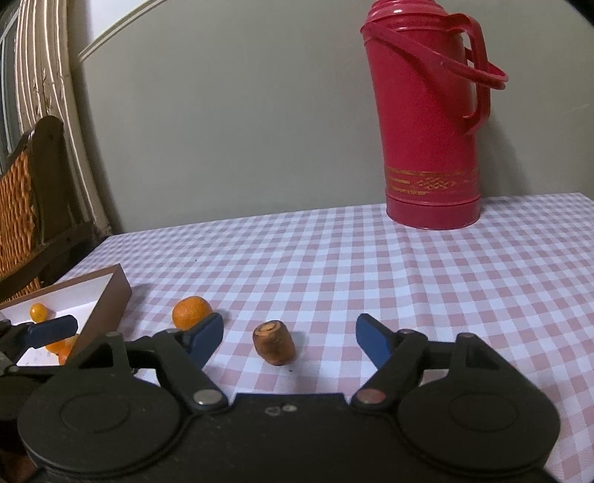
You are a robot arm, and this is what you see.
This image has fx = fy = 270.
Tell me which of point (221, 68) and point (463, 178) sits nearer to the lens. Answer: point (463, 178)
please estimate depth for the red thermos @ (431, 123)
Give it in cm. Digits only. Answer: 27.6
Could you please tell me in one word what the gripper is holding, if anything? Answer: Nothing
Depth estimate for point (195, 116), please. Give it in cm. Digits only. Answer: 48.8
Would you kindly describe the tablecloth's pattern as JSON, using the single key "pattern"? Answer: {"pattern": "checked"}
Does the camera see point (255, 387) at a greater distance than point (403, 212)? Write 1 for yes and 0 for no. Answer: 0
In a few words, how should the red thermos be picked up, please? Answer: By its handle, keeping it upright.
